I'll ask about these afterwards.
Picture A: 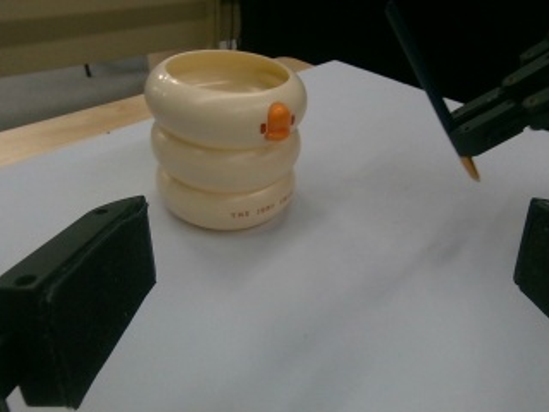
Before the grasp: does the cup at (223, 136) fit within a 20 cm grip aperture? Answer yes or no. Yes
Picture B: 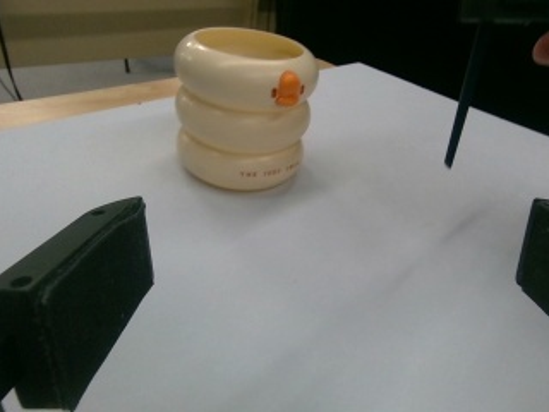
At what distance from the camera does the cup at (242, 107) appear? Roughly 24.5 cm
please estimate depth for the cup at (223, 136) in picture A Roughly 21.4 cm
